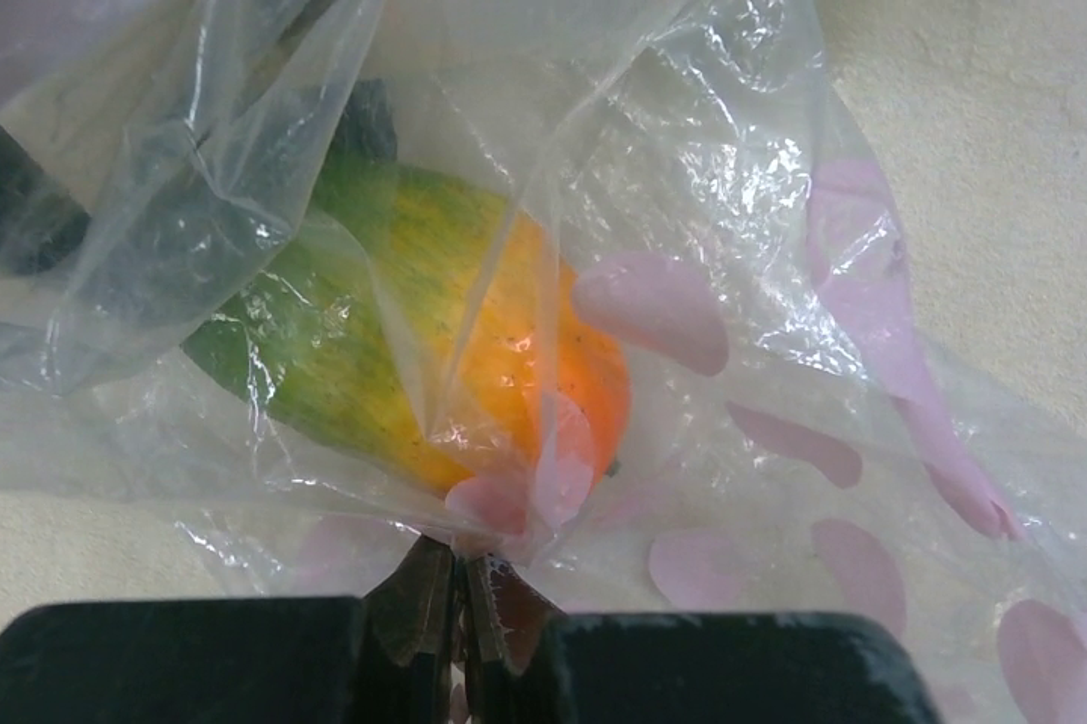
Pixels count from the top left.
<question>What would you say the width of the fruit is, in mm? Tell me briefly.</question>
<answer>Looks like 87 mm.</answer>
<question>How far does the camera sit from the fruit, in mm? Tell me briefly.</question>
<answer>Estimated at 145 mm.</answer>
